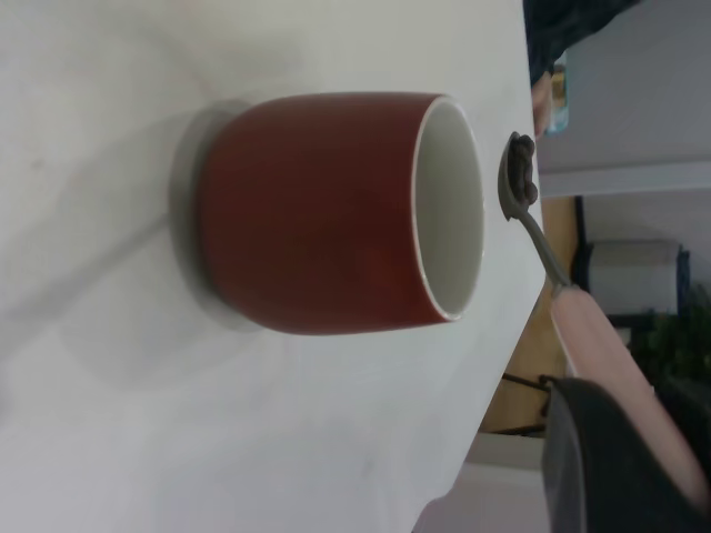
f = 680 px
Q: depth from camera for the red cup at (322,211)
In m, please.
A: 0.220 metres
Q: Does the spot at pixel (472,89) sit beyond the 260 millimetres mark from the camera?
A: yes
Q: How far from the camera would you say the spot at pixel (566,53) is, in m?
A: 1.353 metres
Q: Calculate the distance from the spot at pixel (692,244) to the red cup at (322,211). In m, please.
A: 4.336 metres
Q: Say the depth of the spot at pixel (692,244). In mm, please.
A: 4080 millimetres
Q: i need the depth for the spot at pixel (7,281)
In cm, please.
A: 18.8 centimetres
